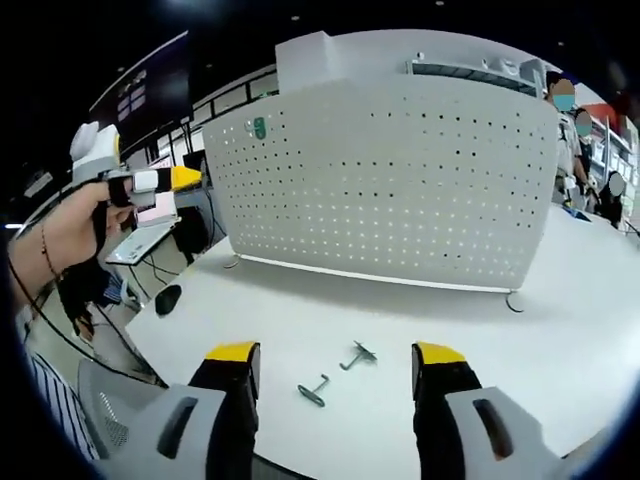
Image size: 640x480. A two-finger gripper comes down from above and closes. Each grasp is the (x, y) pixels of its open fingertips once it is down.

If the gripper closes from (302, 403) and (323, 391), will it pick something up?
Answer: Yes

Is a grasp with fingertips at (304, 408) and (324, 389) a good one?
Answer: Yes

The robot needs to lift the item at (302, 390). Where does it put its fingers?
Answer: [[305, 405], [319, 389]]

